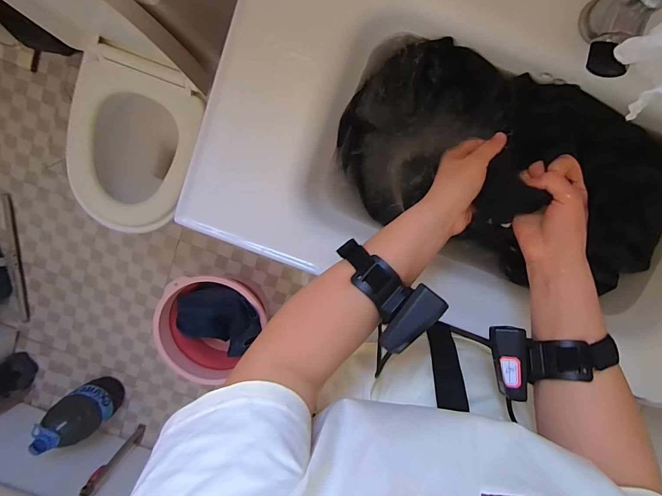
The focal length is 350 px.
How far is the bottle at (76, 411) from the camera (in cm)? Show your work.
Edges: (30, 454), (119, 381)
Actual span ≈ 41.7 cm
Span in pixels = √((119 − 30)² + (454 − 381)²) = 115 px
Depth = focal length × actual span ÷ span in pixels = 350 × 41.7 ÷ 115 = 126.9 cm
